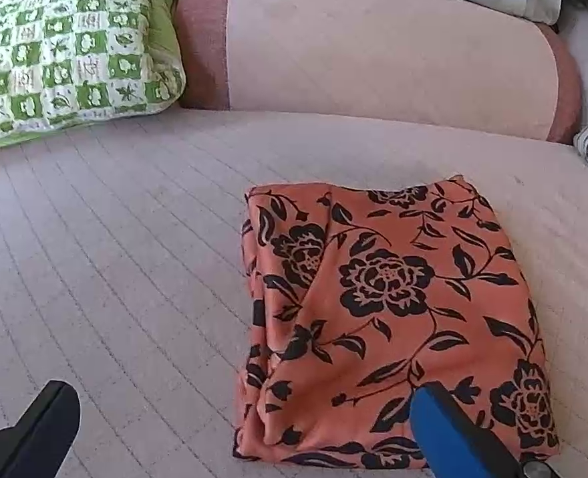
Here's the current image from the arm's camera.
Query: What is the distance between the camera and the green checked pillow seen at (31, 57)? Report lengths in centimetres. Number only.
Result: 38.9
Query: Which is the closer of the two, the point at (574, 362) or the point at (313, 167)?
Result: point at (574, 362)
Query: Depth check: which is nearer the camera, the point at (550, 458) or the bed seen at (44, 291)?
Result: point at (550, 458)
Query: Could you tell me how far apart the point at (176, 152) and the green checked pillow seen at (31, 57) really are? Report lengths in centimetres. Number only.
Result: 22.8
